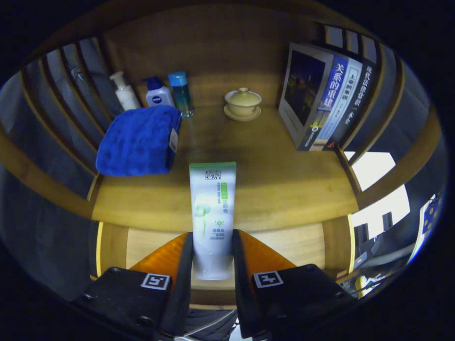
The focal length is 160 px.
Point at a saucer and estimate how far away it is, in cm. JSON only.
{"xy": [253, 117], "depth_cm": 37.3}
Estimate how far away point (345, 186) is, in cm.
25.5
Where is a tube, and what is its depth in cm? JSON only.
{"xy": [211, 176], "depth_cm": 13.0}
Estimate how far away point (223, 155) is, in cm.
33.6
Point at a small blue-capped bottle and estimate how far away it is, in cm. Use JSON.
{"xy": [176, 77], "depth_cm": 29.9}
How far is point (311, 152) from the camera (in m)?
0.317
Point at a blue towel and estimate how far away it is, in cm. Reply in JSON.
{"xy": [135, 153], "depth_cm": 28.6}
